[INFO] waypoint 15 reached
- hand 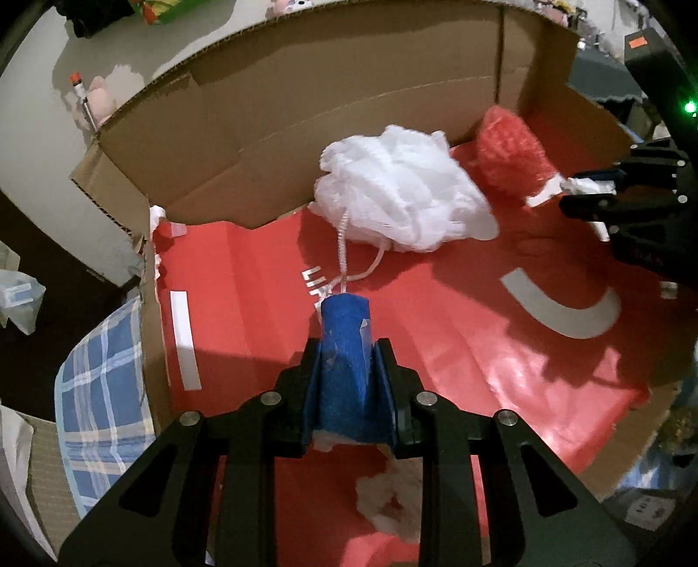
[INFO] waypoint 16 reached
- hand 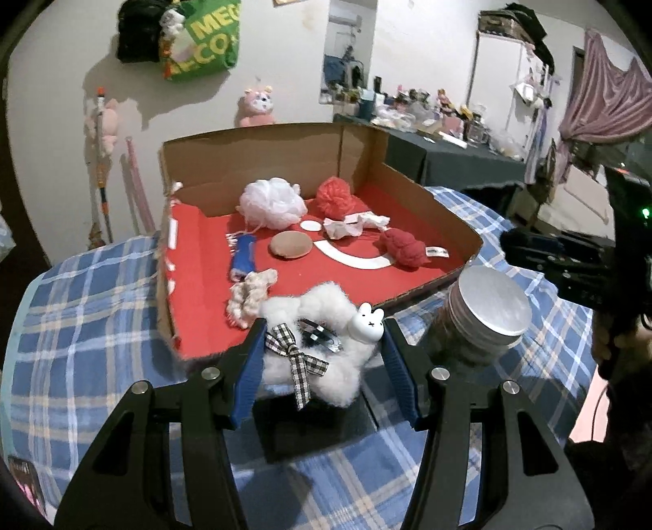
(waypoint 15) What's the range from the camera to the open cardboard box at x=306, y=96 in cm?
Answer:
Approx. 13 cm
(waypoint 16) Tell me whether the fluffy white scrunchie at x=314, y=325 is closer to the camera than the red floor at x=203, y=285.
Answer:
Yes
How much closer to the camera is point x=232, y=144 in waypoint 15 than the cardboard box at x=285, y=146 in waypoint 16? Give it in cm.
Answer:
22 cm
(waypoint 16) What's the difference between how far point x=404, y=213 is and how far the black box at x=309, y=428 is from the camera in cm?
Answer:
Approx. 28 cm
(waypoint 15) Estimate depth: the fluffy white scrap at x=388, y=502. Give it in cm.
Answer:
Approx. 10 cm
